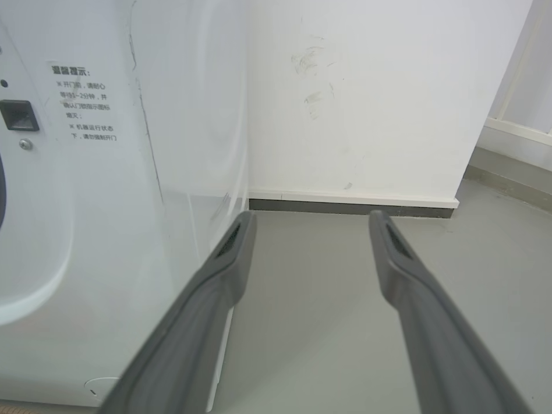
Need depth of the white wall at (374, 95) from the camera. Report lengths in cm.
Roughly 76.3 cm

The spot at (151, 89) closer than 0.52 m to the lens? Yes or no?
Yes

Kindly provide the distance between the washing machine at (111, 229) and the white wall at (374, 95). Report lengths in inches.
Roughly 28.6 in

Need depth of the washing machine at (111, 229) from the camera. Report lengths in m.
Roughly 0.256 m

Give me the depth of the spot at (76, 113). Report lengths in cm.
Roughly 20.1 cm

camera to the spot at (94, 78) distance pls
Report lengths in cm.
Roughly 18.8 cm

